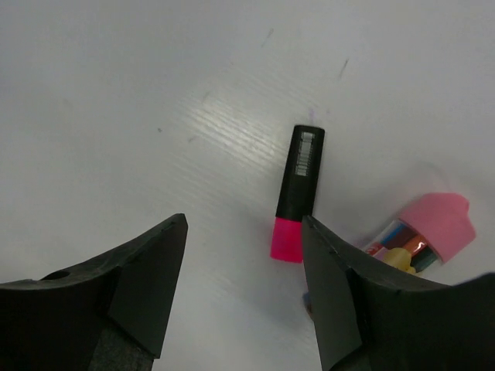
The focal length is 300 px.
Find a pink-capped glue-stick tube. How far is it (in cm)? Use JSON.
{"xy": [299, 183], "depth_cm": 22.8}
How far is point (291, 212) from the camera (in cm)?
22.9
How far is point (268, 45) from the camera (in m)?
0.240
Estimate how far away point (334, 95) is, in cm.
23.6
